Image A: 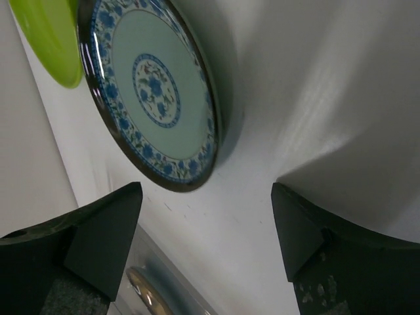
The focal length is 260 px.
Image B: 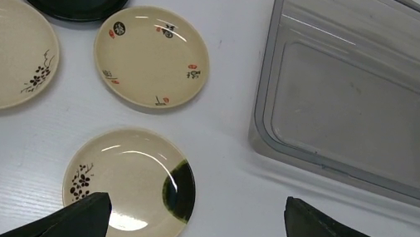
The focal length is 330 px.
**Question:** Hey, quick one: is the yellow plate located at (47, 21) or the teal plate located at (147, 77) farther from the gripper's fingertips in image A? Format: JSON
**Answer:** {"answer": "yellow plate"}

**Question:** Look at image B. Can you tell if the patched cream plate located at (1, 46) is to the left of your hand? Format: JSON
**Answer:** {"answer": true}

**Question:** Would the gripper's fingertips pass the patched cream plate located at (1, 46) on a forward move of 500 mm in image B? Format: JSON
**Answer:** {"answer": true}

